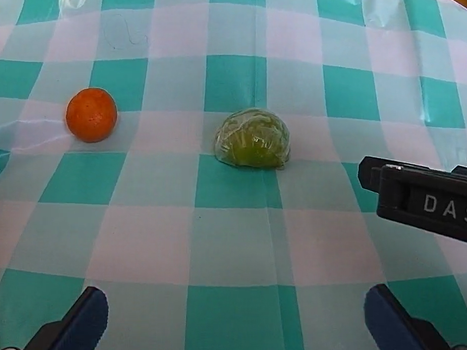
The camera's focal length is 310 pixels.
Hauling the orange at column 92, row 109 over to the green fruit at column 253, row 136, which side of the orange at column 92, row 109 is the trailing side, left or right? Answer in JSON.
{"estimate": "left"}
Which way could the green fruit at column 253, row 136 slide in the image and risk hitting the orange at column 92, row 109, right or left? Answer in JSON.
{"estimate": "left"}
